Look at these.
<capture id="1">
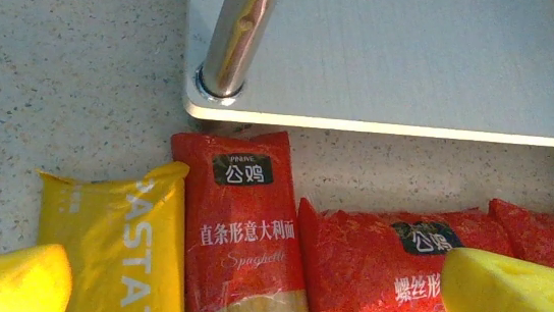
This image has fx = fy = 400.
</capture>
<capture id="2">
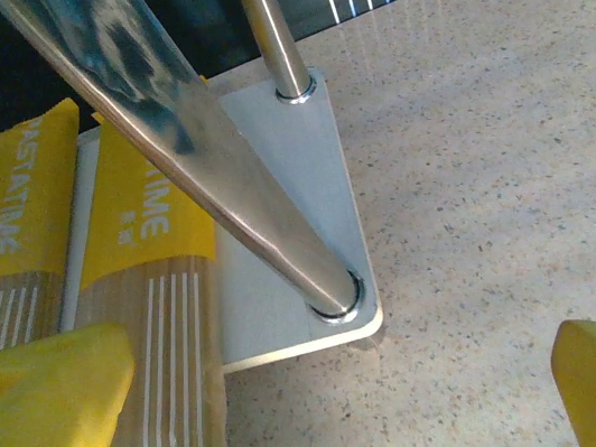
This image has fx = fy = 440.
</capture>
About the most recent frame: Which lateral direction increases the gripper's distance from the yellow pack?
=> Right.
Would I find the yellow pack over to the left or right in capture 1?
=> Left.
